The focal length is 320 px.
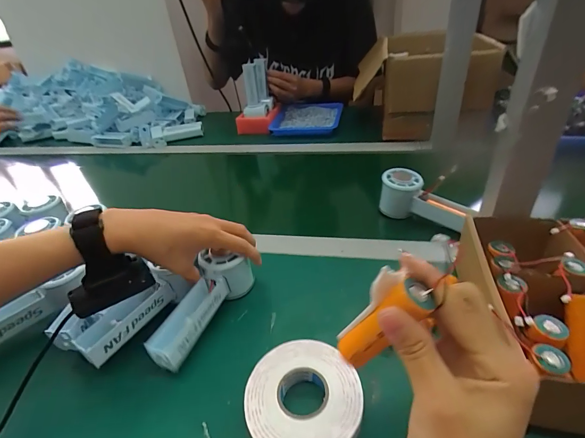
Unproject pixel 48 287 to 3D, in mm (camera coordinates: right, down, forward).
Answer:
(-275, 77, 364)

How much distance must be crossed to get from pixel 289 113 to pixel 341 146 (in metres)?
0.270

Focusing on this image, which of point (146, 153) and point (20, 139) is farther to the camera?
point (20, 139)

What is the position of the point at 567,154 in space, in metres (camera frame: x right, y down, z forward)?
(0.513, -0.120, 0.602)

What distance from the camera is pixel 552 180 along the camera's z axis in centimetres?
63.1

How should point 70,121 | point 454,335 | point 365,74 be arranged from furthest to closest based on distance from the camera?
point 70,121 > point 365,74 > point 454,335

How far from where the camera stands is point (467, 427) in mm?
145

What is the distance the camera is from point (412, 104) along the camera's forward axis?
2.198ft

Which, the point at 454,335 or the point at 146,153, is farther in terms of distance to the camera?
the point at 146,153

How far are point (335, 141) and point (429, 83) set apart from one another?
227 mm

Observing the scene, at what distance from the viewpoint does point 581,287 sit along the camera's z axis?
27.3 cm

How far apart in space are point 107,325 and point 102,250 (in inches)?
3.53

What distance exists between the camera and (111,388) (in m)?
0.314

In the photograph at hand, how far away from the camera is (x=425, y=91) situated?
2.123 ft

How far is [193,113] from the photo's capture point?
1.014 meters

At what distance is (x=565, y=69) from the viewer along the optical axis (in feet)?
0.883

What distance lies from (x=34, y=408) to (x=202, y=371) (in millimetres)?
148

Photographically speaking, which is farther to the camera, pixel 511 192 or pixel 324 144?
pixel 324 144

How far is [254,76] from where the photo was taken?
875 mm

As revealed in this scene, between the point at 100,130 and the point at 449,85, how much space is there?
88.0 centimetres

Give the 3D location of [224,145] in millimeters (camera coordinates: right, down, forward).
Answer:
(-170, -182, 801)

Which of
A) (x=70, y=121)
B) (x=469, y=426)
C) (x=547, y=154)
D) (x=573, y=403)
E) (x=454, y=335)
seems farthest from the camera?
(x=70, y=121)

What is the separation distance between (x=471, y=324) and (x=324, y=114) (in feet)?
2.558
